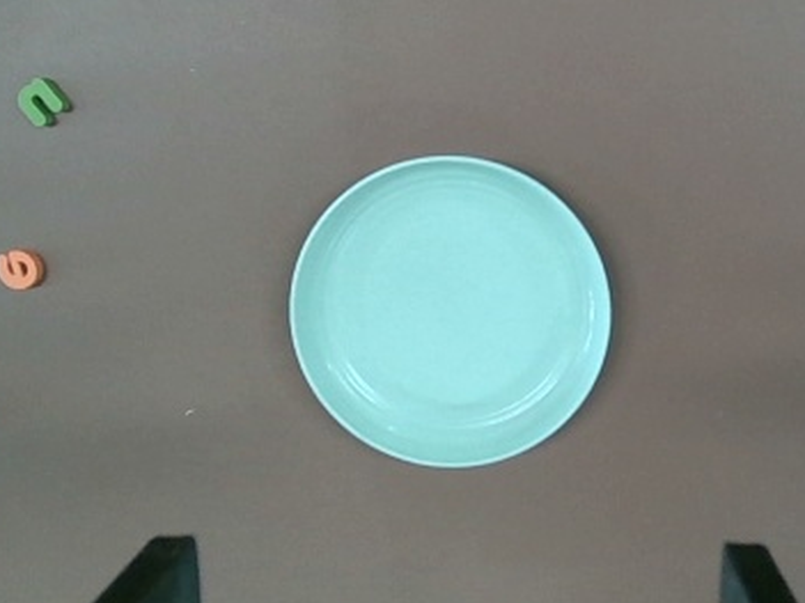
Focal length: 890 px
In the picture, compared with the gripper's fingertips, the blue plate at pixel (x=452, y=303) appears higher.
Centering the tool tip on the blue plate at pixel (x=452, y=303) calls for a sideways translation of 32 millimeters to the left.
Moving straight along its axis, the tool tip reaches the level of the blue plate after 401 millimeters.
